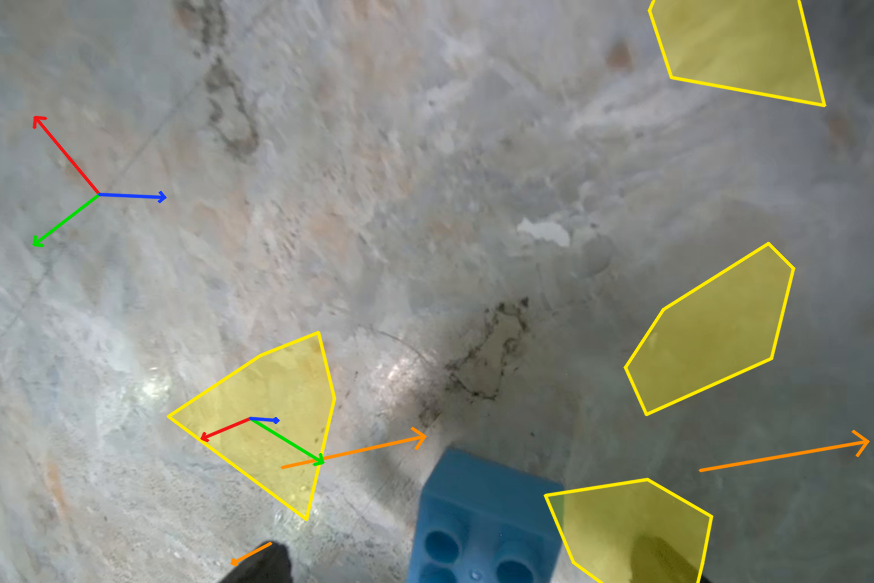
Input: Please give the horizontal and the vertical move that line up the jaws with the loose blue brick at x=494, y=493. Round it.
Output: 1 centimeter right, 2 centimeters up
